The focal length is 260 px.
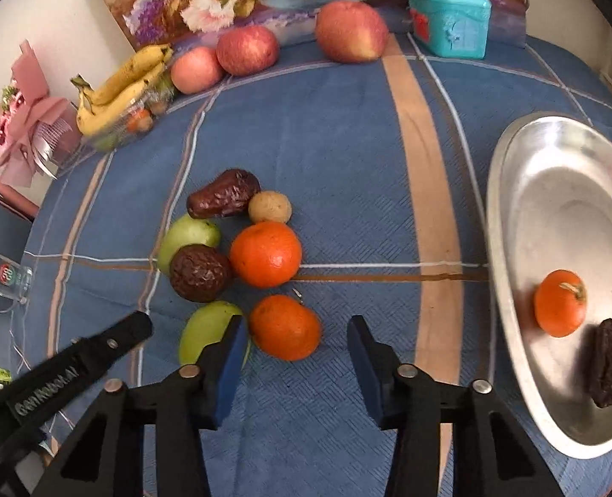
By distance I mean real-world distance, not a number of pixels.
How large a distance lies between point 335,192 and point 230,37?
0.805ft

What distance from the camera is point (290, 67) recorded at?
9.66 inches

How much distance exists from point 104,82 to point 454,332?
0.502 meters

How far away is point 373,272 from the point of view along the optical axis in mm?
142

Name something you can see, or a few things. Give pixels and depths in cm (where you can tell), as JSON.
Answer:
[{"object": "silver plate", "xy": [522, 184]}, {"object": "small tan fruit", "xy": [270, 207], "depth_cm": 15.2}, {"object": "pink bouquet", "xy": [26, 129]}, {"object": "dark fruit", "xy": [611, 363]}, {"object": "teal box", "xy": [450, 27]}]

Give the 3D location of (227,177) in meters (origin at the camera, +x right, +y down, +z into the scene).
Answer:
(-0.051, -0.046, 0.159)

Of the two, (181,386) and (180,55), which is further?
(180,55)

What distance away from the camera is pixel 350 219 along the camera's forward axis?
0.157 metres

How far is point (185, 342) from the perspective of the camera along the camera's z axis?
4.80 inches

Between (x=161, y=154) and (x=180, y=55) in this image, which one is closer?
(x=161, y=154)

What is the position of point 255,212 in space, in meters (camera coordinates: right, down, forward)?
(-0.030, -0.022, 0.154)

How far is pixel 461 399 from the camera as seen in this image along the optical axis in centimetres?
6.3

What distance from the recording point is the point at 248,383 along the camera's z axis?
136 millimetres

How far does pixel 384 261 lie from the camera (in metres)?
0.142

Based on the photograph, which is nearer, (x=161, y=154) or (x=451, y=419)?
(x=451, y=419)

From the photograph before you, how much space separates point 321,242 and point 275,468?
141 mm

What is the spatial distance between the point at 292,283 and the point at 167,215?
0.136 meters

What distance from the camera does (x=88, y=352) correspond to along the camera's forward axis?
0.070 metres
